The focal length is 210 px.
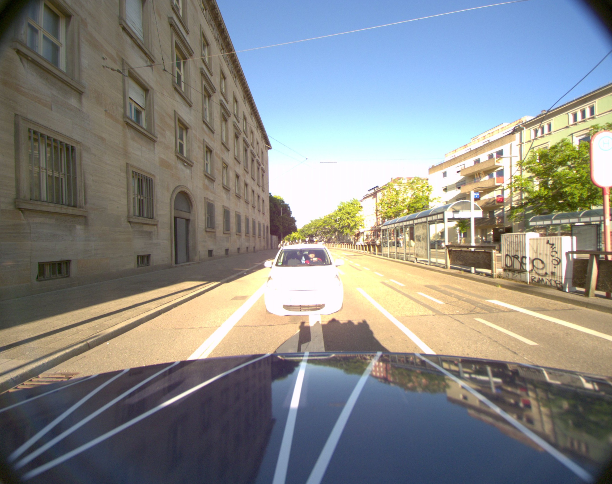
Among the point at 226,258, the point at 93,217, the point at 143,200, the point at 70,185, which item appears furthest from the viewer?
the point at 226,258

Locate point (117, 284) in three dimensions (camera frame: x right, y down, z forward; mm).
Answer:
(-7115, 1486, 8043)

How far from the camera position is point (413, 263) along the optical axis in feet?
42.6

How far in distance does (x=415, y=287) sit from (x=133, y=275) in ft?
36.7

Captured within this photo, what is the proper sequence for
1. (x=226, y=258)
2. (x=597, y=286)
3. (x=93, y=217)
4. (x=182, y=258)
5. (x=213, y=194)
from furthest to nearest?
1. (x=226, y=258)
2. (x=213, y=194)
3. (x=182, y=258)
4. (x=93, y=217)
5. (x=597, y=286)

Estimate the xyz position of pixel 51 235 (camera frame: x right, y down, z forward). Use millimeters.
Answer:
(-7447, -248, 6264)

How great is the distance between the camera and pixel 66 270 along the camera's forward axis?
6.66 metres

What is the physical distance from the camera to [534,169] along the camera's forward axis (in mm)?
21184

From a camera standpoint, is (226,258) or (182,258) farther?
(226,258)

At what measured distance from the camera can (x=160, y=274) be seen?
10.5m

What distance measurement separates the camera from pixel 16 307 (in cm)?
524

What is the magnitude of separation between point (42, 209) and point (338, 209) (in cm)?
6429

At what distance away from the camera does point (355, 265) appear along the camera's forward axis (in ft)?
45.8

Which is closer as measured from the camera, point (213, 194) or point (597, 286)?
point (597, 286)

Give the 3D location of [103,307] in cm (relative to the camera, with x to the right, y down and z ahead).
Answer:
(-519, 159, 548)

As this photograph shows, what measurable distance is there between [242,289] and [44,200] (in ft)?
20.7

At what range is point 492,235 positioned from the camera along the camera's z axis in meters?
31.9

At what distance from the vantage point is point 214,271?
39.2ft

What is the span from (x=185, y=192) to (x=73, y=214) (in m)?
6.67

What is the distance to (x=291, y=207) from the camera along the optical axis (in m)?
63.6

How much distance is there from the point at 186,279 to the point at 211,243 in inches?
300

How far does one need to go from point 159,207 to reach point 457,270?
1477 cm

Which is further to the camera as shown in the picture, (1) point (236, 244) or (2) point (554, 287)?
(1) point (236, 244)
